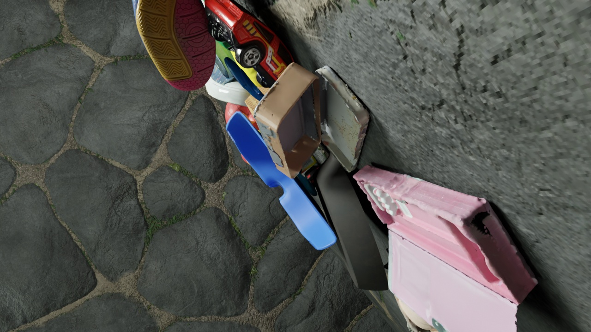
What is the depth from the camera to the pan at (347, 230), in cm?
74.4
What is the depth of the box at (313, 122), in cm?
51.0
